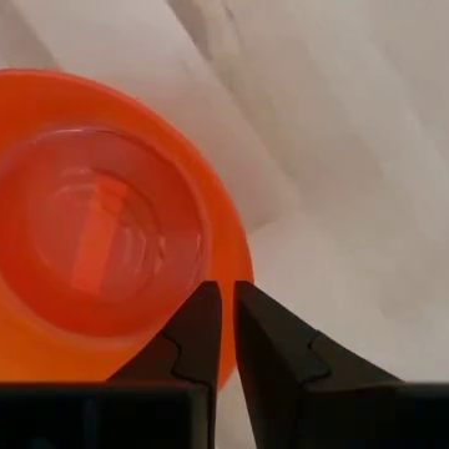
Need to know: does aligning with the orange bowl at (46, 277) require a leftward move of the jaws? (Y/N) Y.
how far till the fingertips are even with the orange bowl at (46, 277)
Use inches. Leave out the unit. 1.8
